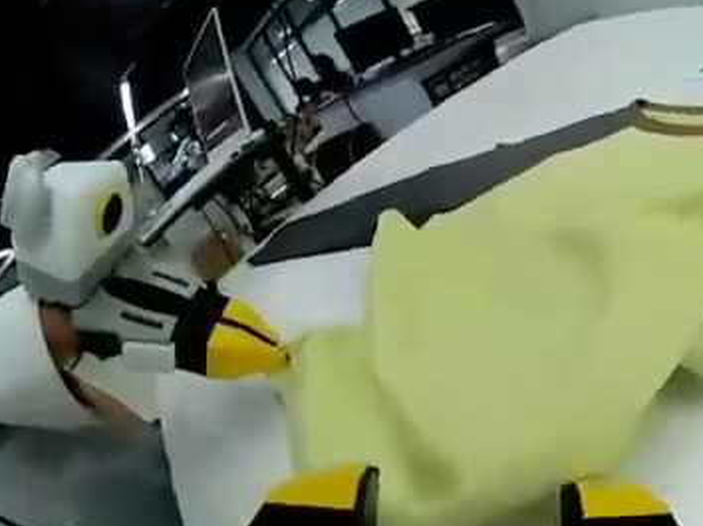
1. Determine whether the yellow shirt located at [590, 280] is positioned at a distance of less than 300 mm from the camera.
yep
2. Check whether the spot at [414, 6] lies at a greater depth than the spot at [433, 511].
yep
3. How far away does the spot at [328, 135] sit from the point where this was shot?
~2876 mm
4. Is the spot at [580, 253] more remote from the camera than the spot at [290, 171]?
nope
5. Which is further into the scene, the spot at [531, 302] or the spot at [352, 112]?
the spot at [352, 112]
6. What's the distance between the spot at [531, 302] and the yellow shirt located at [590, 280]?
~26 mm
